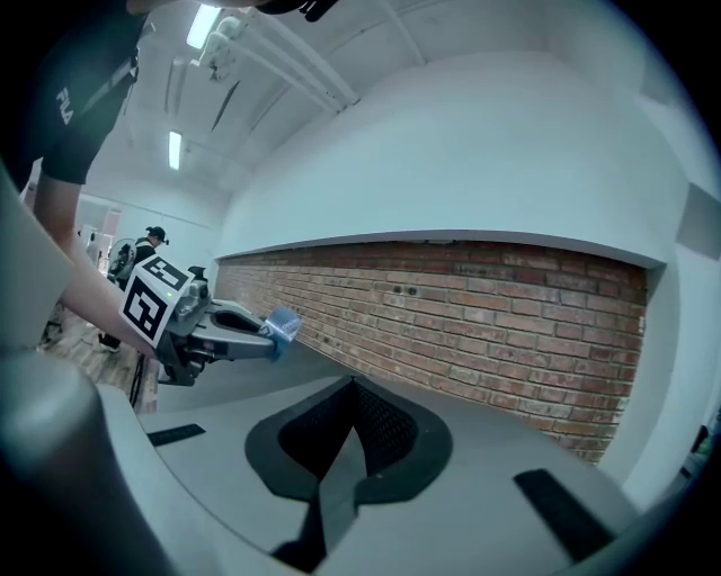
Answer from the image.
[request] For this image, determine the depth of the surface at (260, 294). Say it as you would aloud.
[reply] One hundred fifty-eight centimetres
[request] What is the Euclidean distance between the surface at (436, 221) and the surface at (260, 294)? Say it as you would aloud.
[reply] One hundred sixty-six centimetres
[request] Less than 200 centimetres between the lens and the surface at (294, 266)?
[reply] Yes
